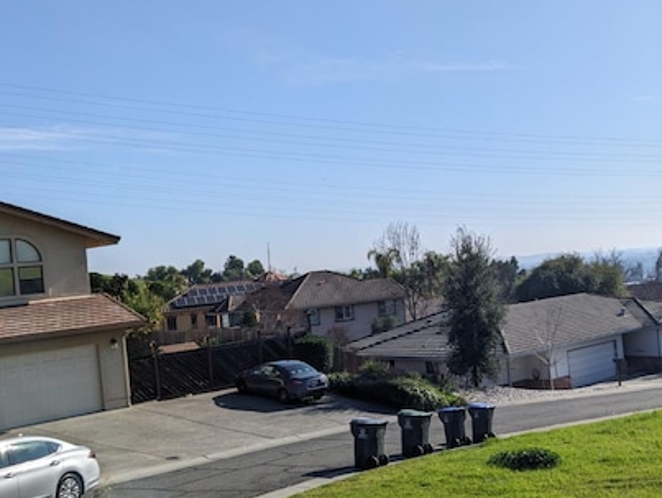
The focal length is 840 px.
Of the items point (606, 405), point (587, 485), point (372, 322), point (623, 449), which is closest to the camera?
point (587, 485)

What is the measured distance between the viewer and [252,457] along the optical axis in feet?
63.5

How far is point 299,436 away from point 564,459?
388 inches

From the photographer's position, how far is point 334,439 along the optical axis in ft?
70.0

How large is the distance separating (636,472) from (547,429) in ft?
27.9

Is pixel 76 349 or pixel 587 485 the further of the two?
pixel 76 349

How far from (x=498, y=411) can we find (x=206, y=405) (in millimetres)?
9647

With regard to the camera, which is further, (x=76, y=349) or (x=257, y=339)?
(x=257, y=339)

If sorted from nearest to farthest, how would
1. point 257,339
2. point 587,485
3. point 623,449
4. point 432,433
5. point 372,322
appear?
point 587,485 < point 623,449 < point 432,433 < point 257,339 < point 372,322

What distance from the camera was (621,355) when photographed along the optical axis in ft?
151

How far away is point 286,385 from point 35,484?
1432 cm

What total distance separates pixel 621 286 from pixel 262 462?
49.9m

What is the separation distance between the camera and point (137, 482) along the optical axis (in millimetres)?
17316

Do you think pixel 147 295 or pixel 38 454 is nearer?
pixel 38 454

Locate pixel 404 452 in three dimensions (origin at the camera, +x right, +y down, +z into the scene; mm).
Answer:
(1579, 4364, 17792)

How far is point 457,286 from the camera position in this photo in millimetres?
33495

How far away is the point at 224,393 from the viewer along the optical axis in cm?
3033

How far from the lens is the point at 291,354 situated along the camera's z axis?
3322 centimetres

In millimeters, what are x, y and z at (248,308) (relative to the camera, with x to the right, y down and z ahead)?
(-5736, 4194, 59828)

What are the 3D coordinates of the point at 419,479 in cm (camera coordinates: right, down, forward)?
(146, 379, 1365)

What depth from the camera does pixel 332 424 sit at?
2422 cm

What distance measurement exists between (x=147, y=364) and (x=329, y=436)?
9.73m

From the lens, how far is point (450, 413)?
18384 mm
